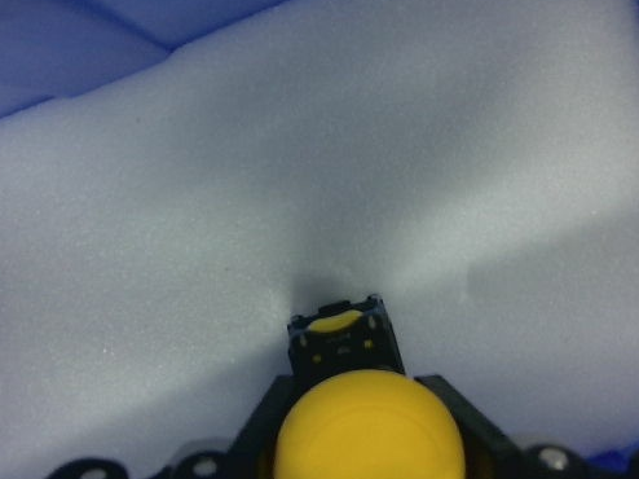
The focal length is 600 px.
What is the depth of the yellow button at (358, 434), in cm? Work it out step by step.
Actual size ≈ 3.7 cm
Edges: (280, 434), (458, 434)
Apparent size = 458 - 280 = 178 px
Distance = focal length * actual size / apparent size = 600 * 3.7 / 178 = 12.5 cm
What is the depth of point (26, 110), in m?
0.18
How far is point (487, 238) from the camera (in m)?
0.19
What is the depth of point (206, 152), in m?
0.19
